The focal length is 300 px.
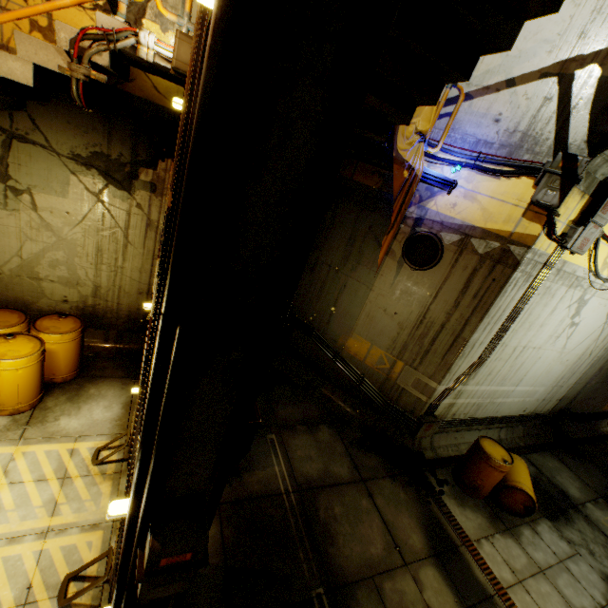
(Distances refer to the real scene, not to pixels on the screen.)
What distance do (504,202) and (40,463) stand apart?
29.3 ft

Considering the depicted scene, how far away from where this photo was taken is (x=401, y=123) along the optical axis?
430 centimetres

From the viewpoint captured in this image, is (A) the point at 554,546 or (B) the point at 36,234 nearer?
(B) the point at 36,234

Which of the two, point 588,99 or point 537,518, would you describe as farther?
point 537,518

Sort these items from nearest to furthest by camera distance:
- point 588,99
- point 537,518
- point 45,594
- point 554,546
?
point 45,594, point 588,99, point 554,546, point 537,518

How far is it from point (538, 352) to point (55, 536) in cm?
1001

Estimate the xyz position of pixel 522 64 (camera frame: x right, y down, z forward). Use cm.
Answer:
(369, -406, 514)

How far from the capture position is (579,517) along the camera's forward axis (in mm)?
7578

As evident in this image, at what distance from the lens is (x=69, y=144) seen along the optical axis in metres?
5.30

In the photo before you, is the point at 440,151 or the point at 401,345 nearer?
the point at 440,151

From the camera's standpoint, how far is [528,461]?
8.91 m

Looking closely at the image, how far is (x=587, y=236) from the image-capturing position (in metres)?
5.58

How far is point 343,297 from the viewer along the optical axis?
768 centimetres

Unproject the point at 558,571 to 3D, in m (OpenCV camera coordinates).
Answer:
(5.06, 5.33, 6.05)

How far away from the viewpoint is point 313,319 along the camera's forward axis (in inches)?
325

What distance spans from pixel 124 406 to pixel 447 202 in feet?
25.0

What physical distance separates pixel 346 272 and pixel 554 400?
26.6ft

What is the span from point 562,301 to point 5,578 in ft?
34.0

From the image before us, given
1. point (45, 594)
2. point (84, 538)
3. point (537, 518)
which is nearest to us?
point (45, 594)

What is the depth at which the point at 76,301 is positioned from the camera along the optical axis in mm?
6621

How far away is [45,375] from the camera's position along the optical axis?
19.0 ft

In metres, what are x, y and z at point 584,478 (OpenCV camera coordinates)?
(8.40, 5.21, 9.09)

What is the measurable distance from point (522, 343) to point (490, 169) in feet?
13.4
